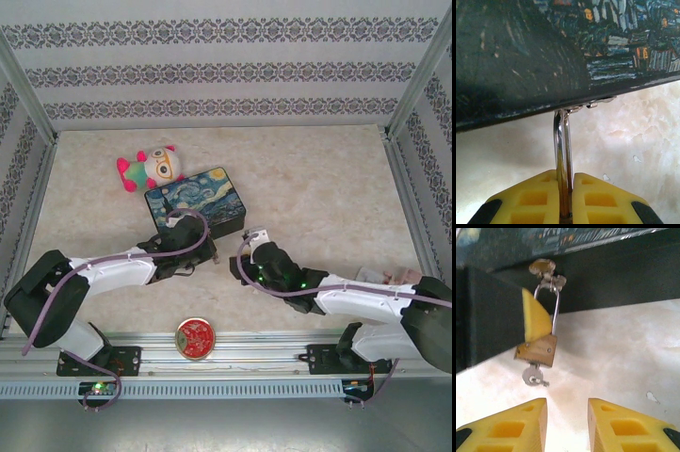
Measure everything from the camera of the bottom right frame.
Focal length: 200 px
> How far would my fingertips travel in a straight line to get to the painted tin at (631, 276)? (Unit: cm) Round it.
13 cm
